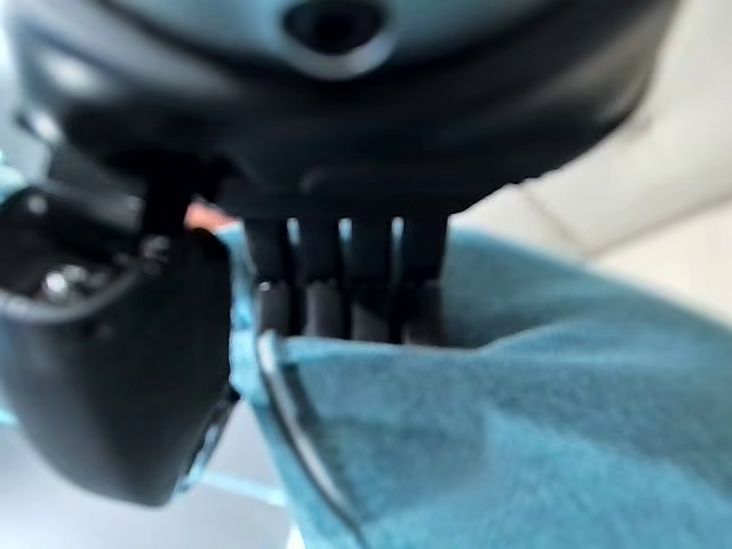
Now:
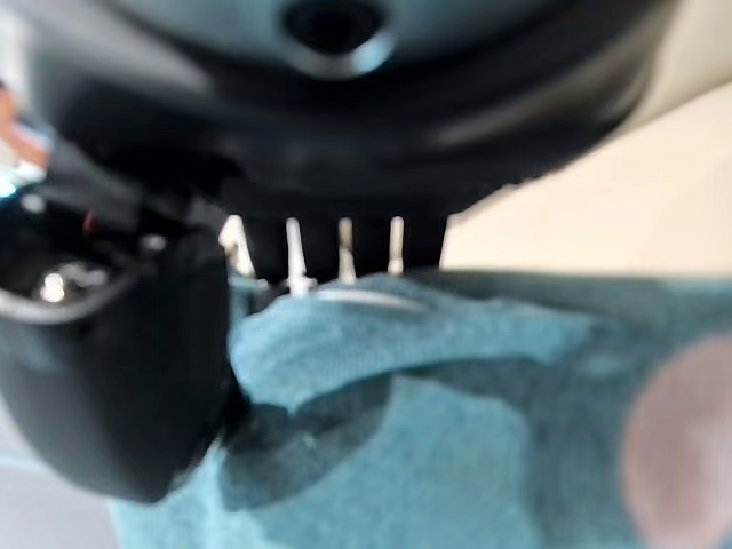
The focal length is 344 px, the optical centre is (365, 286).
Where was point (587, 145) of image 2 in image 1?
on the gripper
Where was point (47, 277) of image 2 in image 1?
moved
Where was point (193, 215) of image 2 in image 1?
on the gripper
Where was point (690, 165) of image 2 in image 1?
[710, 281]
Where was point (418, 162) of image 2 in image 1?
on the gripper
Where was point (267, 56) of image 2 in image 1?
on the gripper
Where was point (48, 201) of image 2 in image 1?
on the gripper
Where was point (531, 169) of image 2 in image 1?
on the gripper
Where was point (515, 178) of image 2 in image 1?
on the gripper
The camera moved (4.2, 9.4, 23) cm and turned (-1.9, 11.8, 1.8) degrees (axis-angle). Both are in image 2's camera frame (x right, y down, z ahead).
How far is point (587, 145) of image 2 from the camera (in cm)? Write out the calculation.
Match in image 1: it moves with the camera, so can't triangulate
Depth ≈ 6.5 cm
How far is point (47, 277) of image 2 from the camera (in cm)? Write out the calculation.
Match in image 1: it moved, so can't triangulate
Depth ≈ 5.3 cm
